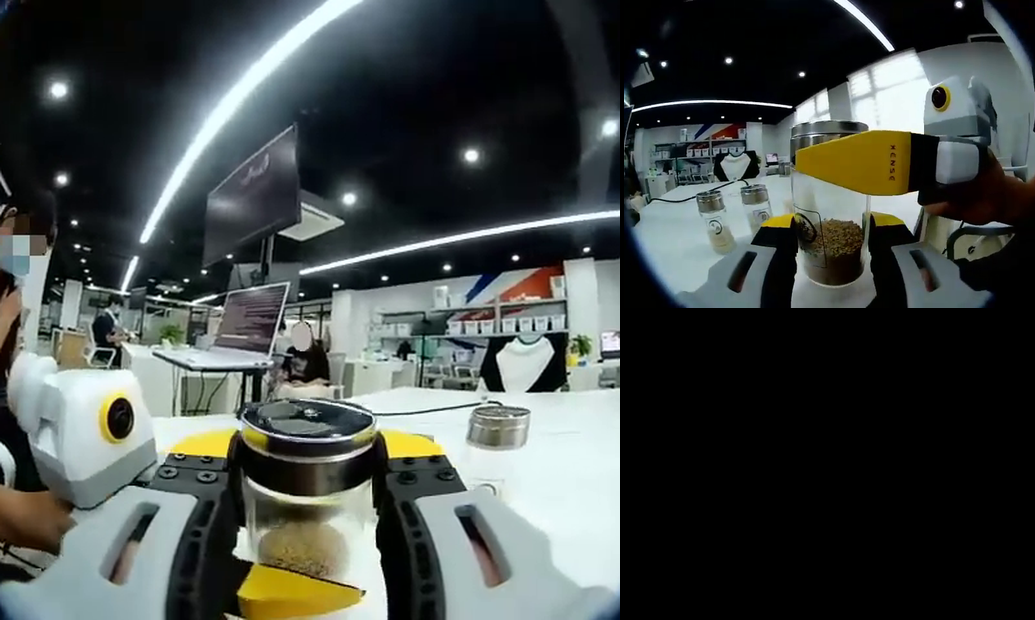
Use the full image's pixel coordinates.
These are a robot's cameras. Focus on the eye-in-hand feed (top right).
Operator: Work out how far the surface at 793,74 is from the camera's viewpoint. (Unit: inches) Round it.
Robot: It's 113 in away.
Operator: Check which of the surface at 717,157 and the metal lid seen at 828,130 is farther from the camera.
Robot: The surface at 717,157 is deeper.
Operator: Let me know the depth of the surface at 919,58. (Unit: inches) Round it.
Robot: Depth: 64 in.
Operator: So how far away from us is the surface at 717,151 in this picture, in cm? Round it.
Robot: Its depth is about 354 cm.
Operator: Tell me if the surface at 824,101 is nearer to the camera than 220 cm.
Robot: no
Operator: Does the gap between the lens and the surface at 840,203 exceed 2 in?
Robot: yes
